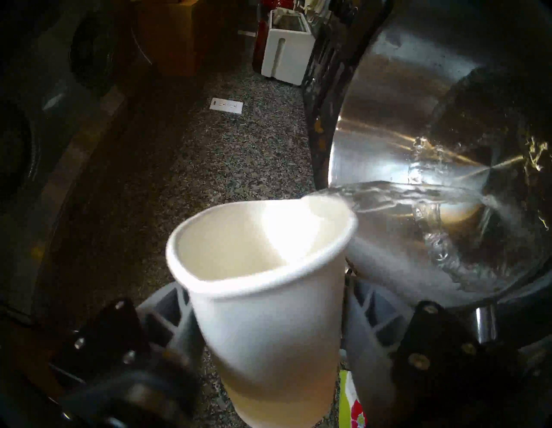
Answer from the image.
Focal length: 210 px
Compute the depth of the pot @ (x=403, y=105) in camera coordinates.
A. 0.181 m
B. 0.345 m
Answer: A
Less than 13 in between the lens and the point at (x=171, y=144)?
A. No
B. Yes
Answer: A
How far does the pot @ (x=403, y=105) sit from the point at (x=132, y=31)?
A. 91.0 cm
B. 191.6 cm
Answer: A
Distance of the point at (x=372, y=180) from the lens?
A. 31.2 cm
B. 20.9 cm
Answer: B
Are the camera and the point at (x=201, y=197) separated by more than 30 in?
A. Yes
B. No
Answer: B
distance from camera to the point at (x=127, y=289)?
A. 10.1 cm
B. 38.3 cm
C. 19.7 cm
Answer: B
